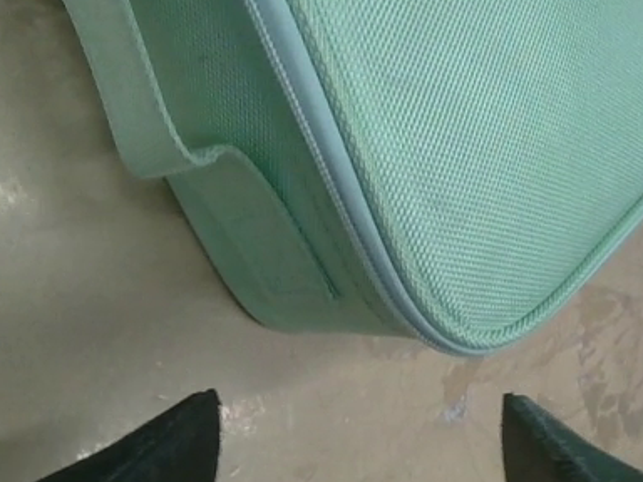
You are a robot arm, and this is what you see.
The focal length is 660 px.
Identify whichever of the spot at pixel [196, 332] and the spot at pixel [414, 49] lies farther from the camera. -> The spot at pixel [196, 332] sits farther back.
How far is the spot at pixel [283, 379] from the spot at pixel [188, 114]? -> Just about 10.9 centimeters.
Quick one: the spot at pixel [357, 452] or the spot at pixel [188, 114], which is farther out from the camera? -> The spot at pixel [357, 452] is deeper.
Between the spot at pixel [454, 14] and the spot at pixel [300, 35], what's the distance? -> It comes to 5.2 centimeters.
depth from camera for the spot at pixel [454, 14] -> The camera is 17.8 centimeters from the spot at pixel [454, 14].
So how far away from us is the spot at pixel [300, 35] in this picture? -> Somewhere near 14.9 centimeters.
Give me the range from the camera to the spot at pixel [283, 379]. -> Approximately 24.5 centimeters.
